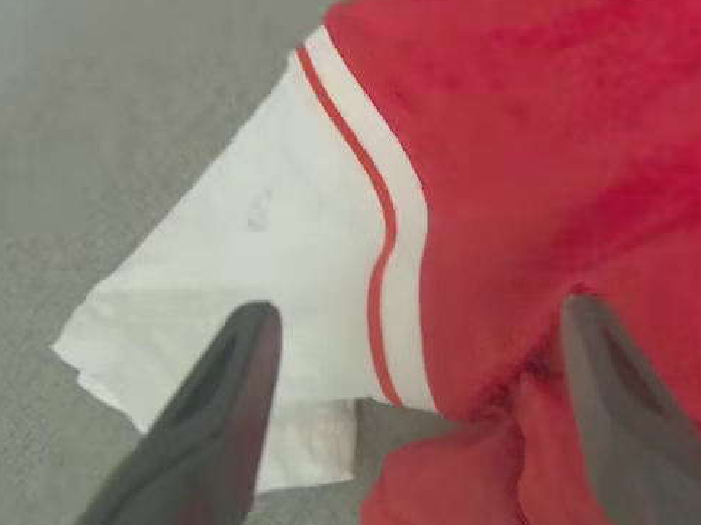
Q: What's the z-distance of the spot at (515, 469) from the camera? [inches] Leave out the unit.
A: 6.5
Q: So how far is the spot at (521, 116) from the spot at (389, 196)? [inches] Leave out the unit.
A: 1.9
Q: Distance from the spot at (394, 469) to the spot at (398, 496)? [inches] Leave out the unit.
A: 0.3
